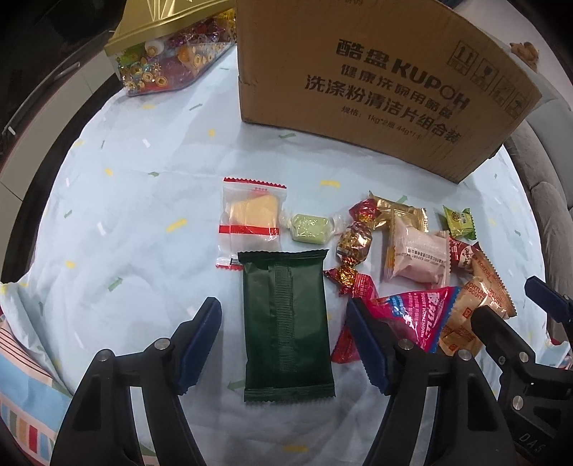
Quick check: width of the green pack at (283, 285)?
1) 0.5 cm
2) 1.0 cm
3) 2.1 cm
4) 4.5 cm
4)
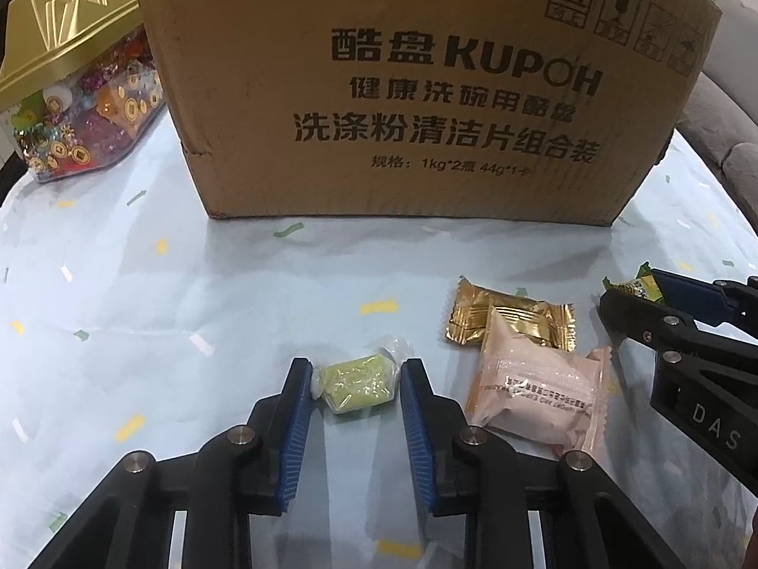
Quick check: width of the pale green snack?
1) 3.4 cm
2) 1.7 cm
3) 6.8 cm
2)
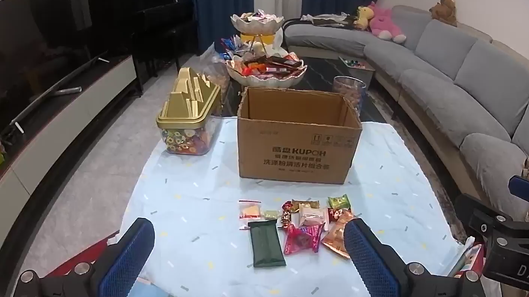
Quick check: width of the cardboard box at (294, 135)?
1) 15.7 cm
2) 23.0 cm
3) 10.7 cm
2)
